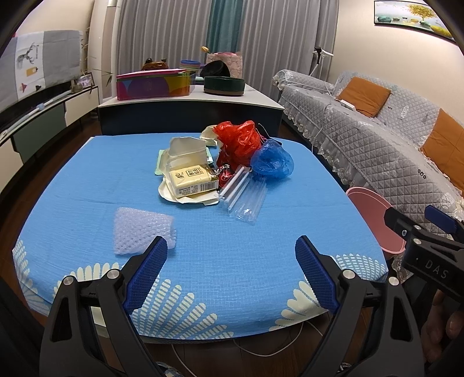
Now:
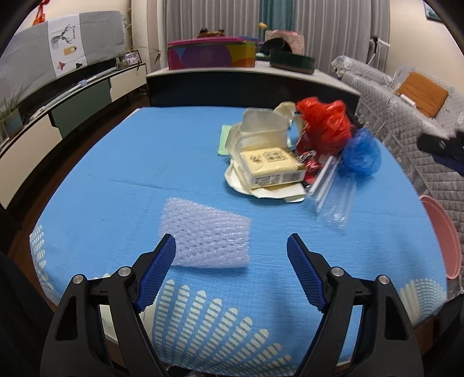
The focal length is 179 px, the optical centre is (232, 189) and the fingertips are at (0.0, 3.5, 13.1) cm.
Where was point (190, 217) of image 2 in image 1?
[132, 217]
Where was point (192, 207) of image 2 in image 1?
[134, 211]
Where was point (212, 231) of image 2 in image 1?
[146, 225]
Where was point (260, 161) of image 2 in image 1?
[182, 176]
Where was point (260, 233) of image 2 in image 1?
[184, 227]
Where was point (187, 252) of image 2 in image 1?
[132, 241]
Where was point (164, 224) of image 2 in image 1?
[116, 226]
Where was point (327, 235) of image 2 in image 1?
[237, 226]
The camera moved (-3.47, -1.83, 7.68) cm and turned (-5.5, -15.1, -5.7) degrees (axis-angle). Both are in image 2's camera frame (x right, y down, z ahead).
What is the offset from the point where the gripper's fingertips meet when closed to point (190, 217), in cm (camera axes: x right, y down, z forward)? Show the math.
In image 1: (132, 217)
Lens distortion: too large to triangulate
Depth ≈ 15.6 cm
Right of the camera ≈ -3.8 cm
Down from the camera ≈ 2.5 cm
Offset = (right, down, depth) − fingertips = (-3.8, 2.5, 15.6) − (0.0, 3.5, 13.1) = (-3.8, -1.0, 2.5) cm
Between the fingers? no
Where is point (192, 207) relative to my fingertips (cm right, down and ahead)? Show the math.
In image 1: (134, 211)
Lens distortion: too large to triangulate
Depth ≈ 16.3 cm
Right of the camera = (x − centre x) × depth / focal length = (192 − 232) × 16.3 / 179 = -3.6 cm
Down from the camera = (y − centre y) × depth / focal length = (207 − 189) × 16.3 / 179 = 1.6 cm
Offset = (right, down, depth) − fingertips = (-3.6, 1.6, 16.3) − (0.0, 3.5, 13.1) = (-3.6, -1.9, 3.2) cm
Between the fingers? no
